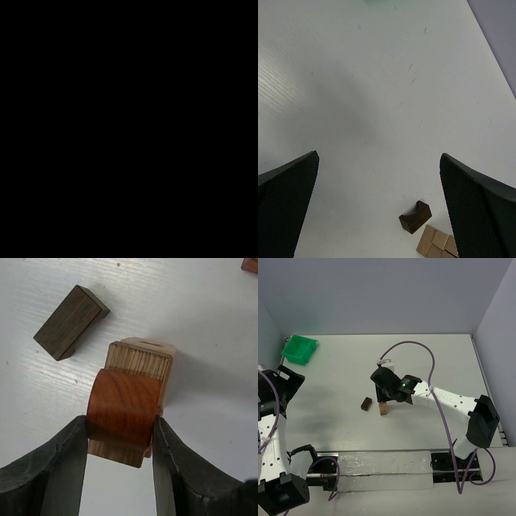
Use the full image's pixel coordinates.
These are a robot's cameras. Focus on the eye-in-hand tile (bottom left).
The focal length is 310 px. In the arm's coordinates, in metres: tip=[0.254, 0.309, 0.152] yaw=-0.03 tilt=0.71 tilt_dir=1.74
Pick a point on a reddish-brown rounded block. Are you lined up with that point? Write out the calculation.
Reddish-brown rounded block: pixel (123, 405)
Going straight down, the gripper lands at: (120, 424)
Error right in the image ≈ 0.003 m
Error up in the image ≈ 0.011 m
Image right, in the arm's axes = (cos(yaw), sin(yaw)) = (cos(-0.03), sin(-0.03)) = (1.000, -0.030)
Image up, in the arm's axes = (-sin(yaw), cos(yaw)) = (0.030, 1.000)
Move = error right * image right + error up * image up = 0.003 * (1.000, -0.030) + 0.011 * (0.030, 1.000) = (0.003, 0.011) m
Goal = tip + move = (0.254, 0.309) + (0.003, 0.011) = (0.257, 0.320) m
Distance to move = sqrt(0.003^2 + 0.011^2) = 0.011 m
Lined up (within 0.02 m)? 0.011 < 0.02, so yes
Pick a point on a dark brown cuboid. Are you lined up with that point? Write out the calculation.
Dark brown cuboid: pixel (71, 322)
Going straight down, the gripper lands at: (120, 424)
Error right in the image ≈ -0.066 m
Error up in the image ≈ 0.051 m
Image right, in the arm's axes = (cos(yaw), sin(yaw)) = (cos(-0.03), sin(-0.03)) = (1.000, -0.030)
Image up, in the arm's axes = (-sin(yaw), cos(yaw)) = (0.030, 1.000)
Move = error right * image right + error up * image up = -0.066 * (1.000, -0.030) + 0.051 * (0.030, 1.000) = (-0.064, 0.053) m
Goal = tip + move = (0.254, 0.309) + (-0.064, 0.053) = (0.190, 0.362) m
Distance to move = sqrt((-0.064)^2 + 0.053^2) = 0.083 m
Lined up (within 0.02 m)? 0.083 >= 0.02, so no
